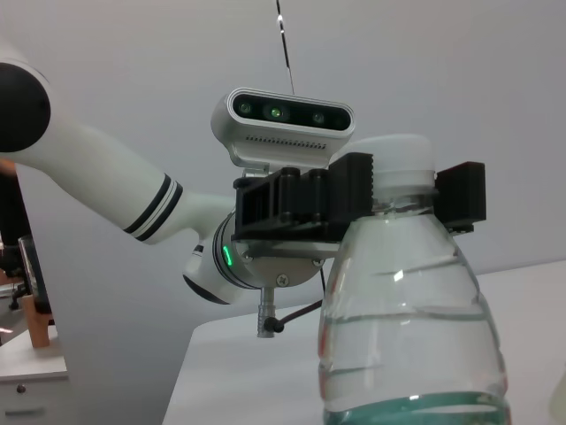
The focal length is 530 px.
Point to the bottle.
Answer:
(411, 336)

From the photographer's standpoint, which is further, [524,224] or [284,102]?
[524,224]

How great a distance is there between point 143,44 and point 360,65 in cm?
30.4

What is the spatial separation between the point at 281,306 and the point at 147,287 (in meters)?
0.201

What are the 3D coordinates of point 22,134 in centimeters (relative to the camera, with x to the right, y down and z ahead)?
(-18.2, -5.4, 36.9)

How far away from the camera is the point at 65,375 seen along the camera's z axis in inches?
46.98

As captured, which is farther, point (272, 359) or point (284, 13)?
point (284, 13)

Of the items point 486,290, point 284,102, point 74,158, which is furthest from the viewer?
point 486,290

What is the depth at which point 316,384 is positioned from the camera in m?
0.546

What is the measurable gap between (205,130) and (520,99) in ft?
1.492

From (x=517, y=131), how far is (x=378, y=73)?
219 millimetres

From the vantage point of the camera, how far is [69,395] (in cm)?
119.8

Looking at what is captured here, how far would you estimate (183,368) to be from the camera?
2.083 feet

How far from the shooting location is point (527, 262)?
81.7cm

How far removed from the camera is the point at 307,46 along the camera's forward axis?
76.1 cm

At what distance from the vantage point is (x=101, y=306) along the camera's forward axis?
79.1 cm

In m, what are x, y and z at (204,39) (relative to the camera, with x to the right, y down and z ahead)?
(-0.117, -0.243, 0.751)

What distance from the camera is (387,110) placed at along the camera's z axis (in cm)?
77.9
